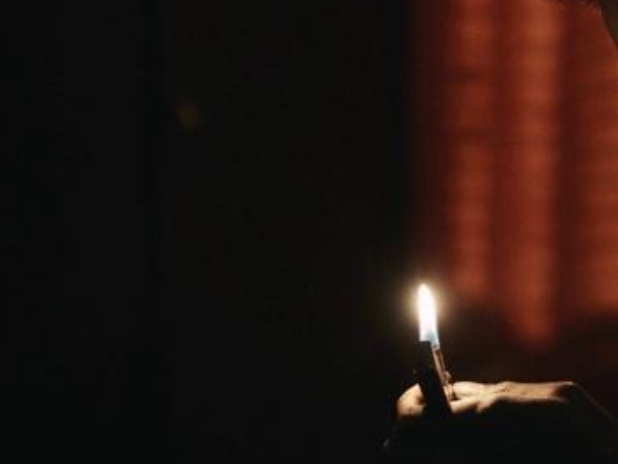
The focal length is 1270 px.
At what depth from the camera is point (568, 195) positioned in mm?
2976

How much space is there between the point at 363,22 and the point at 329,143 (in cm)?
28

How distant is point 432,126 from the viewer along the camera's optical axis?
9.53ft

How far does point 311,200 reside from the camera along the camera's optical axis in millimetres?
2605

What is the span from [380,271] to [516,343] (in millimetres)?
493

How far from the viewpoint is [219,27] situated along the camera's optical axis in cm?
246

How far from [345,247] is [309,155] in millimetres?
204

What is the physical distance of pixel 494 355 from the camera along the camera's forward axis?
2.99 meters

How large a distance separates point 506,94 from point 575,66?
0.18 metres

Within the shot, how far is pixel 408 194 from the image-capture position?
2.79m

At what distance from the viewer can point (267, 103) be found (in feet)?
8.38

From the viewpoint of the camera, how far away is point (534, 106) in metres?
2.97

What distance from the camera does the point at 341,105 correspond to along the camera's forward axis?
2658mm

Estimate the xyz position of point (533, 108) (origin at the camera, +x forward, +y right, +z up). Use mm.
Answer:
(2968, 533, 294)

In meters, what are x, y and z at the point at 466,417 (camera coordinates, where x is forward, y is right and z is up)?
(0.88, 0.11, -0.13)

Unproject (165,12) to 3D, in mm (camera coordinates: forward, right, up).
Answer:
(2359, -258, 401)

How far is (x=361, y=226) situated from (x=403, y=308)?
0.67ft

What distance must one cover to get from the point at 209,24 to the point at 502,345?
1.08 metres
